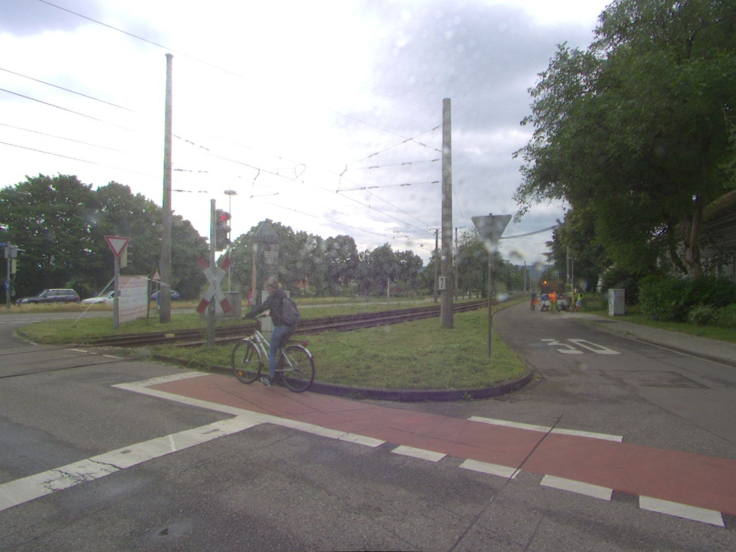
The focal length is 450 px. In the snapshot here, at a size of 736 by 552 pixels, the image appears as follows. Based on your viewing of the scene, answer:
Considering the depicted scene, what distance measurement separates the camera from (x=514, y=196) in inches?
1069

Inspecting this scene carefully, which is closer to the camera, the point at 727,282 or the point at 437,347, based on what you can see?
the point at 437,347

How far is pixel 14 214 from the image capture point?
4627cm

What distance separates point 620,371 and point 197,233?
58.8 metres

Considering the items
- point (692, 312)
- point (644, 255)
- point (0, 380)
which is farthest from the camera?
point (644, 255)

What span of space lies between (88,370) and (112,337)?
24.7ft

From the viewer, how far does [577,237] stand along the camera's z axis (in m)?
41.9

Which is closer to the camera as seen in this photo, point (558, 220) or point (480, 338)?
point (480, 338)

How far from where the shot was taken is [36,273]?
50943mm

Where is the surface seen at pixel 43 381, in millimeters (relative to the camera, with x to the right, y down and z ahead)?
(-5335, 1667, 7458)

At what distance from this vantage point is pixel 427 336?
1446 cm

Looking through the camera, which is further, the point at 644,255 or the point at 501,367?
the point at 644,255

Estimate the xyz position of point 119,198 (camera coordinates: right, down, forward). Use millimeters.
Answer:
(-29300, -8701, 53699)

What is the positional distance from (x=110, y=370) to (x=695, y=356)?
1332cm

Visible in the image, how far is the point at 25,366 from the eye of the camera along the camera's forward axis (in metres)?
8.96

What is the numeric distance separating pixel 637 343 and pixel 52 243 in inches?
2064

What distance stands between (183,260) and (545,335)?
50.2 meters

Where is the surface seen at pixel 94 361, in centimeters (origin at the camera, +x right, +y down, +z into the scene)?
(-576, 173, 953)

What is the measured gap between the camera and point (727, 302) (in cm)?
1843

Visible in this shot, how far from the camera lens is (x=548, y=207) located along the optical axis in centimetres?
2451

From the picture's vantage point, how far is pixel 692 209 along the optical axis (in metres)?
18.5

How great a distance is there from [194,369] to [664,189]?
20406 millimetres

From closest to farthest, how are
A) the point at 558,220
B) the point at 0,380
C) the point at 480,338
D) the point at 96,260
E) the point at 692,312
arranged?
the point at 0,380
the point at 480,338
the point at 692,312
the point at 96,260
the point at 558,220
